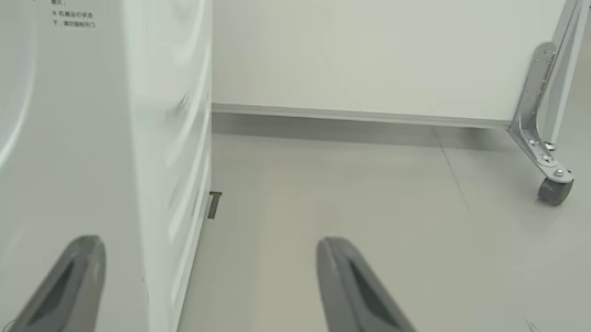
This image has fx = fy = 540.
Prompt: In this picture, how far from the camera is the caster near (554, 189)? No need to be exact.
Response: 39 inches

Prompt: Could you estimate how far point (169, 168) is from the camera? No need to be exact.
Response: 20 inches

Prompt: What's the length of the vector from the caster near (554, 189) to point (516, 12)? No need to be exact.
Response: 12 inches

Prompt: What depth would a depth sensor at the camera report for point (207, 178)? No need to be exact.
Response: 33 inches

